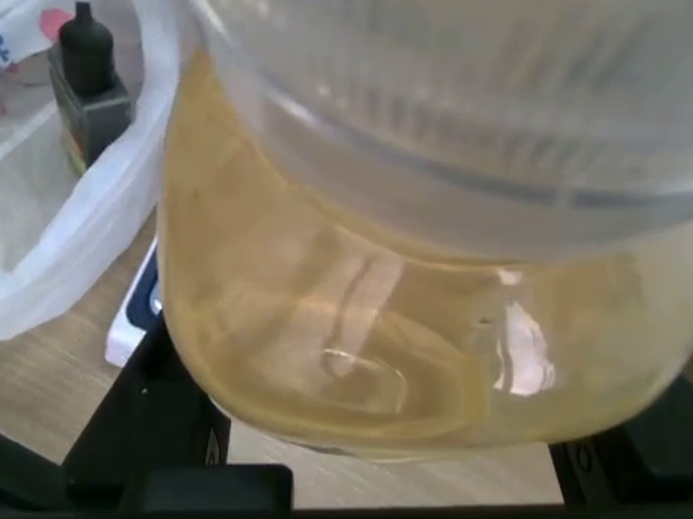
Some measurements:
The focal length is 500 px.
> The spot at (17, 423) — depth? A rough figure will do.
0.31 m
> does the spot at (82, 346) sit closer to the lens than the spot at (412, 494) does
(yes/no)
yes
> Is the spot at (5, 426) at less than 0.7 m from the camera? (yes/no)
yes
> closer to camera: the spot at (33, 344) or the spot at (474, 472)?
the spot at (33, 344)
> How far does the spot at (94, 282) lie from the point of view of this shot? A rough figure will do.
0.37 m
